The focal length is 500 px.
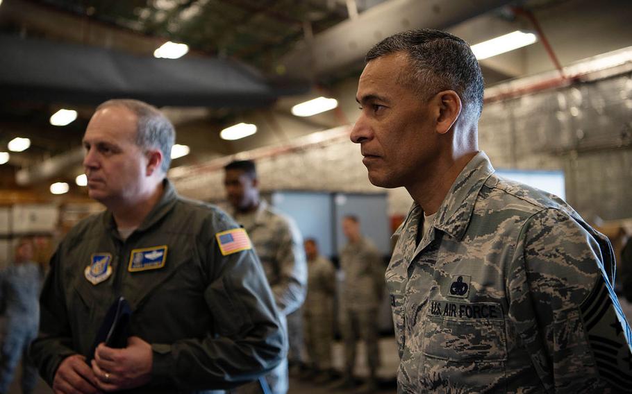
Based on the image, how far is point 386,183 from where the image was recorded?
1.12 meters

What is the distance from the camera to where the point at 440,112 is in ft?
3.51

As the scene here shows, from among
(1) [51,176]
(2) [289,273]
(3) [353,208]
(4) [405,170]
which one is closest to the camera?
(4) [405,170]

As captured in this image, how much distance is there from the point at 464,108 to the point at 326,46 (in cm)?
475

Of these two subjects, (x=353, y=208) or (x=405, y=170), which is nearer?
(x=405, y=170)

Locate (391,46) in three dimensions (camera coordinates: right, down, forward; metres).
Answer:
(0.17, -0.33, 1.12)

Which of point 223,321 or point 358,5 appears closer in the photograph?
point 223,321

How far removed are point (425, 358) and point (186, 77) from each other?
4936 millimetres

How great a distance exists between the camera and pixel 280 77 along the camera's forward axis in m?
5.99

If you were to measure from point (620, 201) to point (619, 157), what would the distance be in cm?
48

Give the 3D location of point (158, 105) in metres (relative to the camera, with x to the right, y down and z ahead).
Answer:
(-1.67, -0.97, 5.34)

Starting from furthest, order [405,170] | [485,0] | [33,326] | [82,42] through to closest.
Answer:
[82,42], [33,326], [485,0], [405,170]

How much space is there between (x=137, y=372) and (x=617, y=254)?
365cm

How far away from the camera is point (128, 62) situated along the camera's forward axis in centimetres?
512

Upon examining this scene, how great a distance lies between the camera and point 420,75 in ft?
3.49

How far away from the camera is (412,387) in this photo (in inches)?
40.2

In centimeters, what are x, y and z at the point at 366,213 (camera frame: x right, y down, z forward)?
(83, 28, 835)

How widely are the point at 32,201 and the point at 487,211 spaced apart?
1770 cm

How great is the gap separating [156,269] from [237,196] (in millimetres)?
1635

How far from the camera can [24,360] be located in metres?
4.84

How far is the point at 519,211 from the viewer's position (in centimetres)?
92

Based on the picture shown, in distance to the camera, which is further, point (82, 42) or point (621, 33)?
point (82, 42)

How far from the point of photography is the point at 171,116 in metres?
10.0
